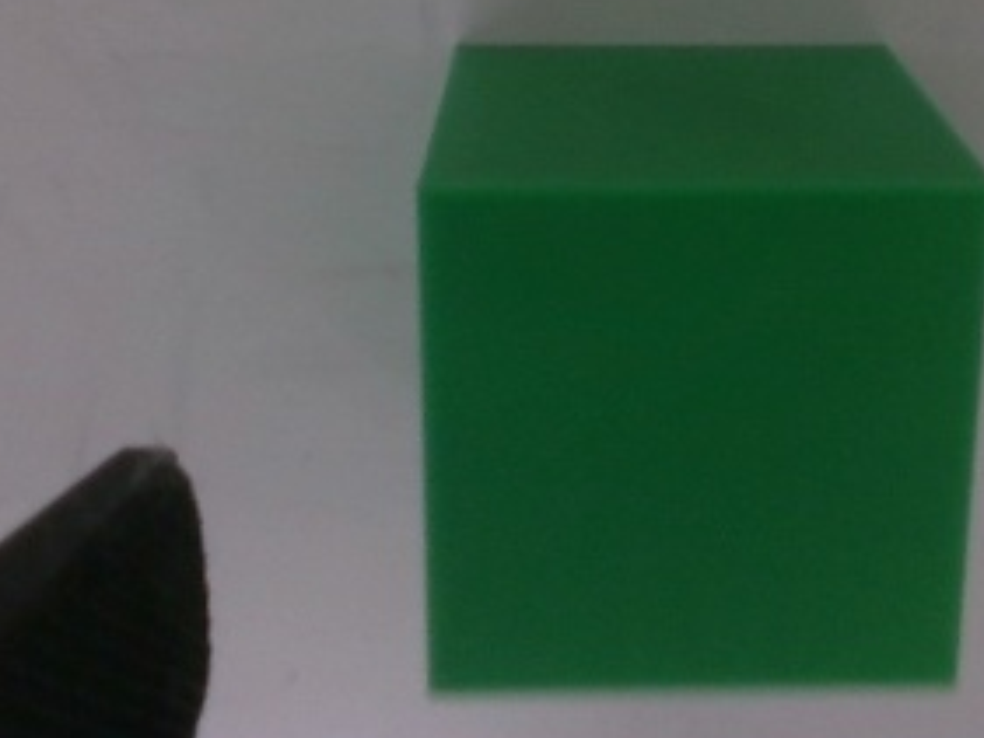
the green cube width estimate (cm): 4.9
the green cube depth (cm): 13.6
